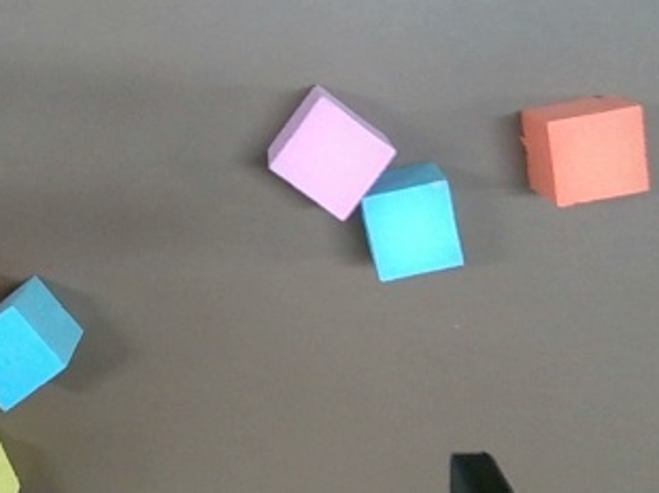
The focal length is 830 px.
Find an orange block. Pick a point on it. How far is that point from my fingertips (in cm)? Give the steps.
Where the fingertips would meet: at (210, 466), depth ~ 16.4 cm
Orange block: at (583, 143), depth ~ 53.6 cm
Forward = object depth - fingertip depth = 53.6 - 16.4 = 37.2 cm
Right of the fingertips ~ 21.9 cm
Down from the fingertips ~ -7.5 cm
Total distance = sqrt(forward**2 + right**2 + down**2) = sqrt(37.2**2 + 21.9**2 + (-7.5)**2) = 43.8 cm
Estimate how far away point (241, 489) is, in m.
0.661
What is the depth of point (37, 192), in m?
0.612
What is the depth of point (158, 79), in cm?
59.2
